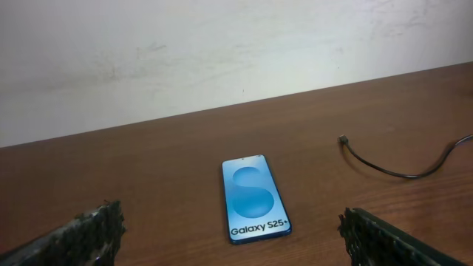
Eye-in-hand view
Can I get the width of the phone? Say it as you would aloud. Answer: seven centimetres
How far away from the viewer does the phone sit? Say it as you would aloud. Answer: thirty centimetres
